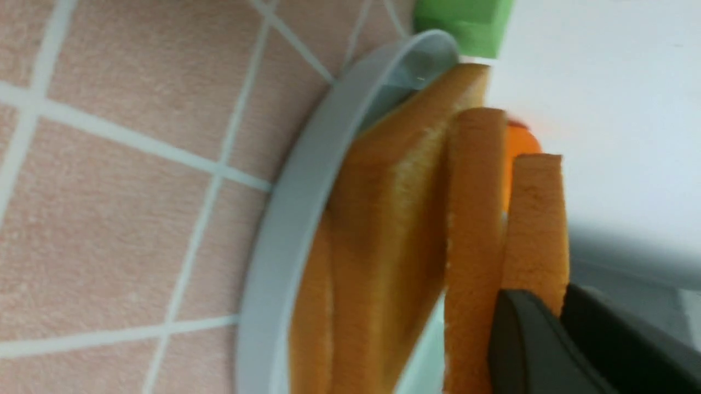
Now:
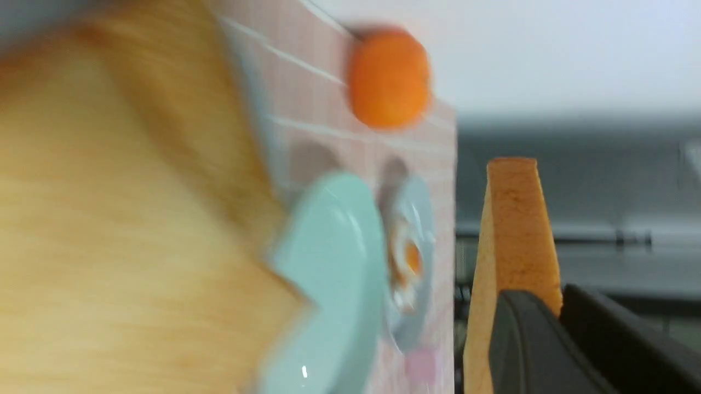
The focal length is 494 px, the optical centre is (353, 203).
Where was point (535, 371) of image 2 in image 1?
on the gripper
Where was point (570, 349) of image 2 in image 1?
on the gripper
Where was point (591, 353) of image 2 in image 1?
on the gripper
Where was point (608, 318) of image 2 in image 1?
on the gripper
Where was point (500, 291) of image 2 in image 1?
on the gripper
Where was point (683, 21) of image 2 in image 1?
out of view
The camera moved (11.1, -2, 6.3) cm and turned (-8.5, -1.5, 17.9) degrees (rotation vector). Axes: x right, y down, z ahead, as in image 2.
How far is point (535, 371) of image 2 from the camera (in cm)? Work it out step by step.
Same point in image 1: it moves with the camera, so can't triangulate
Depth ≈ 8.6 cm
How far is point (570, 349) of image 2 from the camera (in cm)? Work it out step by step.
Same point in image 1: it moves with the camera, so can't triangulate
Depth ≈ 9.2 cm
